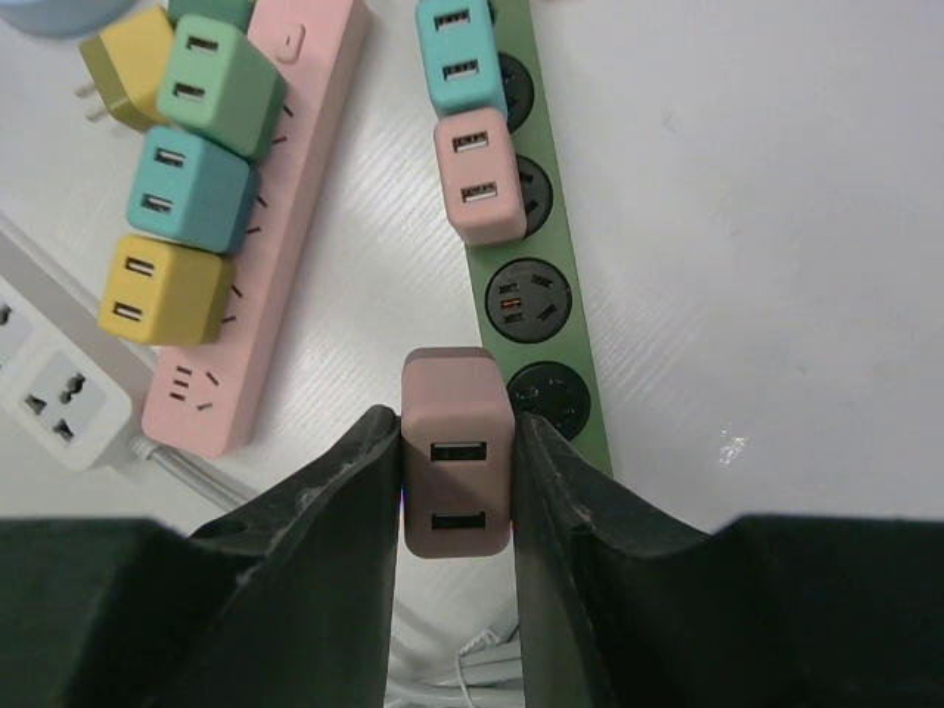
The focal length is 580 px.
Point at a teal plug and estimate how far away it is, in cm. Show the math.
Position in the image: (195, 191)
Opposite edges: (135, 174), (252, 207)
Span in pixels = √((252 - 135)² + (207 - 174)²) = 122 px
True span ≈ 4.7 cm
Distance = focal length · true span / span in pixels = 580 · 4.7 / 122 = 22.3 cm
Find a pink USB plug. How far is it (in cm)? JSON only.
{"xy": [457, 427], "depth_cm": 12.7}
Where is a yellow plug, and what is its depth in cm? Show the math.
Position in the image: (168, 288)
Opposite edges: (107, 280), (223, 310)
Span in pixels = √((223 - 107)² + (310 - 280)²) = 120 px
True span ≈ 4.7 cm
Distance = focal length · true span / span in pixels = 580 · 4.7 / 120 = 22.7 cm
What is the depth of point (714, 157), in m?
0.26
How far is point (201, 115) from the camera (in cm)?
21.0
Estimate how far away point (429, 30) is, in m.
0.20
